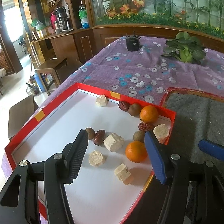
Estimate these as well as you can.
Check whether the width of the pale cut chunk located at (114, 142) is under 4.7 cm. Answer yes or no.
Yes.
Which of these is closer to the viewer: the pale cut chunk located at (114, 142) or the red tray located at (23, 133)? Use a full sentence.
Of the two, the pale cut chunk located at (114, 142) and the red tray located at (23, 133), the one nearest the camera is the pale cut chunk.
